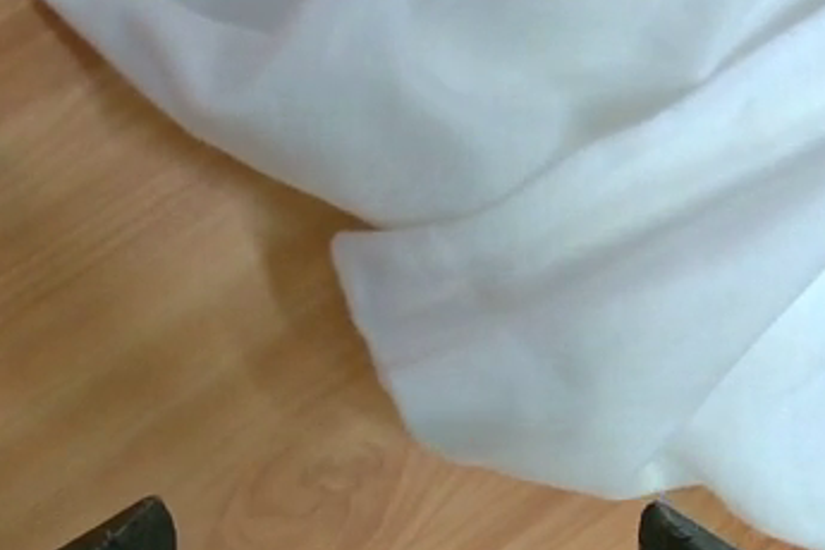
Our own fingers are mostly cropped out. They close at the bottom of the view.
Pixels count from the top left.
How much approach distance remains between the fingertips and the off-white cloth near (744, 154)? Round it.
It's 5 centimetres.
what's the side-to-side gap from the fingers to the off-white cloth
Round it.
Something like 6 centimetres right.
